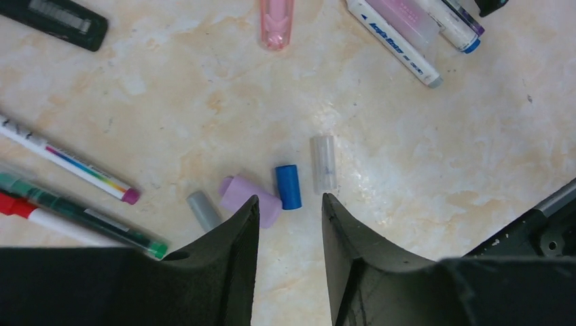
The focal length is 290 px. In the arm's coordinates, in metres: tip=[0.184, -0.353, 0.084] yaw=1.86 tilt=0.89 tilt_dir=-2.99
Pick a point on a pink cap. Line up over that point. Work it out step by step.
Pink cap: at (236, 190)
Going straight down, the gripper lands at: (278, 191)
Gap right in the picture ≈ -0.029 m
Gap up in the picture ≈ 0.001 m
Picture right, in the arm's axes = (cos(yaw), sin(yaw)) = (cos(1.86), sin(1.86)) = (-0.285, 0.958)
Picture up, in the arm's axes = (-sin(yaw), cos(yaw)) = (-0.958, -0.285)
Move = gap right × picture right + gap up × picture up = -0.029 × (-0.285, 0.958) + 0.001 × (-0.958, -0.285) = (0.007, -0.028) m
Goal = tip + move = (0.184, -0.353) + (0.007, -0.028) = (0.191, -0.381) m
Distance to move = √(0.007² + (-0.028)²) = 0.029 m
Already lined up (within 0.02 m)? 0.029 ≥ 0.02, so no
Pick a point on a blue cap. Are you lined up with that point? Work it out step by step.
Blue cap: at (286, 172)
Going straight down, the gripper lands at: (278, 191)
Gap right in the picture ≈ 0.006 m
Gap up in the picture ≈ 0.013 m
Picture right, in the arm's axes = (cos(yaw), sin(yaw)) = (cos(1.86), sin(1.86)) = (-0.285, 0.958)
Picture up, in the arm's axes = (-sin(yaw), cos(yaw)) = (-0.958, -0.285)
Move = gap right × picture right + gap up × picture up = 0.006 × (-0.285, 0.958) + 0.013 × (-0.958, -0.285) = (-0.014, 0.002) m
Goal = tip + move = (0.184, -0.353) + (-0.014, 0.002) = (0.170, -0.351) m
Distance to move = √((-0.014)² + 0.002²) = 0.014 m
Lined up (within 0.02 m)? 0.014 < 0.02, so yes
